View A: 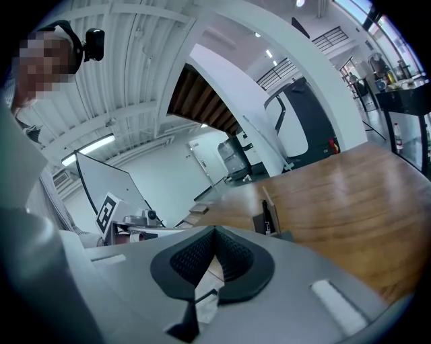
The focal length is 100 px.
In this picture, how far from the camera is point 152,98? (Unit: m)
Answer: 1.628 metres.
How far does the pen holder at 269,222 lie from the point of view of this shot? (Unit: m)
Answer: 0.189 metres.
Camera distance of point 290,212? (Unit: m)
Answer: 0.272 metres.
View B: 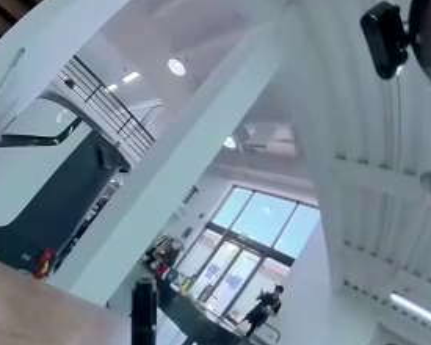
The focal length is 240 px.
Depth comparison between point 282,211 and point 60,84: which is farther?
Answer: Point 282,211.
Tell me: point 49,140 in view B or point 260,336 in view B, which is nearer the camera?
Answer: Point 49,140 in view B.
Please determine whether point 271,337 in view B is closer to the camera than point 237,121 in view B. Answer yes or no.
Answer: No.
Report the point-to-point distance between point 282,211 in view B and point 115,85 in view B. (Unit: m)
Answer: 6.128 metres.
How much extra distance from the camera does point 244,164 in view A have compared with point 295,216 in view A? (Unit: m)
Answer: 2.109 metres.
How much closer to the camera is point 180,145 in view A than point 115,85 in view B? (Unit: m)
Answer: 3.155 metres.
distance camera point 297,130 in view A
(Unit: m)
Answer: 0.936 metres.
